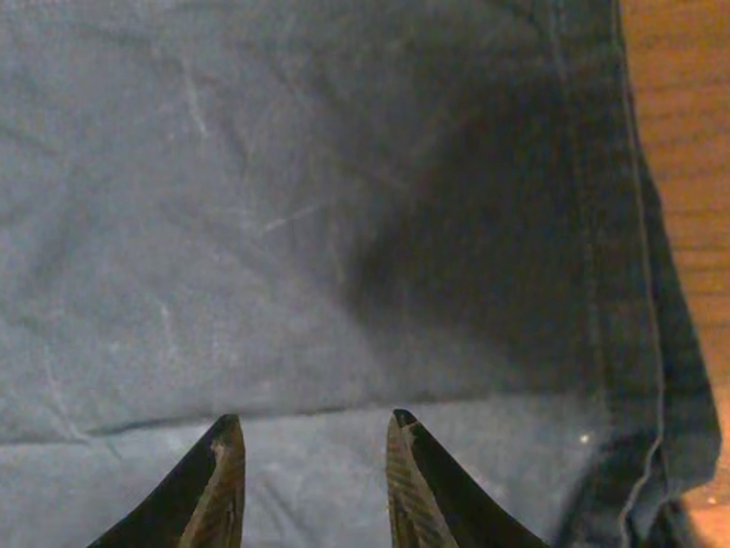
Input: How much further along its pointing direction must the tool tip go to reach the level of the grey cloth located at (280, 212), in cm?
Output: 7.1 centimeters or so.
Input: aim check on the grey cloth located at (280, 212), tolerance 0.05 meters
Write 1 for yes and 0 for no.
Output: 1
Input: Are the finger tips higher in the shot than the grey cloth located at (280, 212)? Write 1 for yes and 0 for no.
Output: 0.
